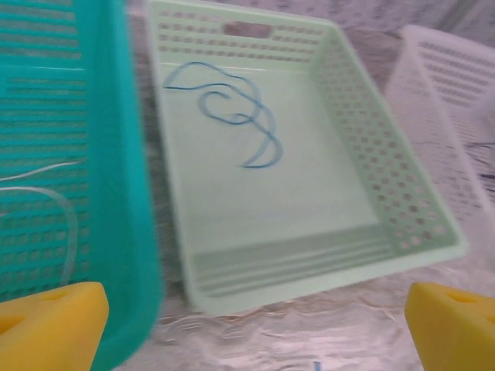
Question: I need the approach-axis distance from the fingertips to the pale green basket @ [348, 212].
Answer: about 24.1 cm

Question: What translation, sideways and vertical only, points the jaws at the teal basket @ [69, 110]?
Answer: left: 19.4 cm and up: 0.8 cm

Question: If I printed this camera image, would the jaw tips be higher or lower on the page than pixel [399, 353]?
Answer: higher

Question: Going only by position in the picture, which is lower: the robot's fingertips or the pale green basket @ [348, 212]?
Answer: the robot's fingertips

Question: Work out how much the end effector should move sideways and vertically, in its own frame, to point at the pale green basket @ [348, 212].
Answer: right: 11.0 cm and down: 11.0 cm

